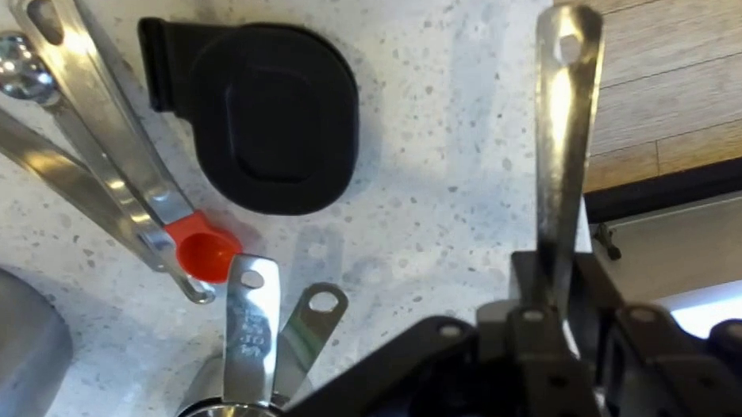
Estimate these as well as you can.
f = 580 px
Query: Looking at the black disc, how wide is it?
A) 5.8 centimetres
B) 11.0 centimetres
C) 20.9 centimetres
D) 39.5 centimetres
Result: A
